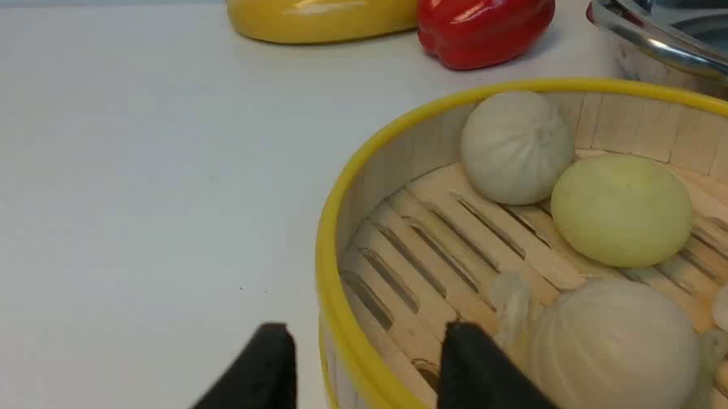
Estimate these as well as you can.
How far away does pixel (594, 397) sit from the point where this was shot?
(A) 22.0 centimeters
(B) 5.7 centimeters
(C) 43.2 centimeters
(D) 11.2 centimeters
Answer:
A
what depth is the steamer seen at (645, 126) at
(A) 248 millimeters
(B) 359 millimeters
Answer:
B
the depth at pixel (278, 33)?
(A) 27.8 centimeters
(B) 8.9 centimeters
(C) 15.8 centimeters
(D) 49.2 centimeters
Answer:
D
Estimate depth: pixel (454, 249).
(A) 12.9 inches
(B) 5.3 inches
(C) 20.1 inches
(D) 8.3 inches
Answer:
A
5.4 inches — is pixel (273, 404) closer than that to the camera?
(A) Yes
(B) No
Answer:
A
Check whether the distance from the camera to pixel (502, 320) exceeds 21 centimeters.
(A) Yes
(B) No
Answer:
A
